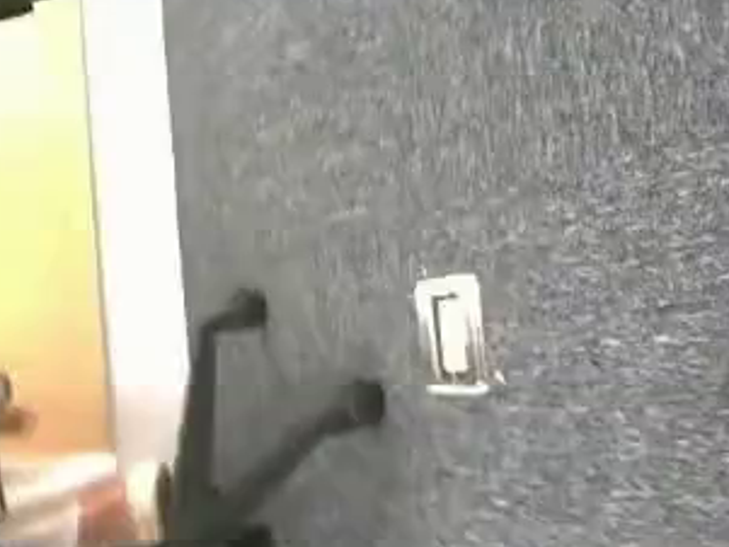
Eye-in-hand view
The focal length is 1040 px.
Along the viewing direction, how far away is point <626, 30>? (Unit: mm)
492 millimeters
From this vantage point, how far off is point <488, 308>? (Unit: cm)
58.9 centimeters
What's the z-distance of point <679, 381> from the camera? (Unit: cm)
48.0 centimeters
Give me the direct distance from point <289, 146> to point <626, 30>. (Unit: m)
0.316 meters
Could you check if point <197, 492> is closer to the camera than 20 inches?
nope
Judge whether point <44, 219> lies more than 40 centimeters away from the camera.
yep
